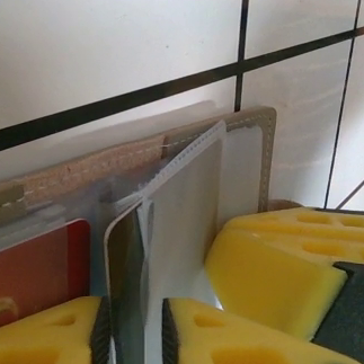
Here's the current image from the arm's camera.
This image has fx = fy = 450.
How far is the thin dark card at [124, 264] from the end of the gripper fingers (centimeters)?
1.2 cm
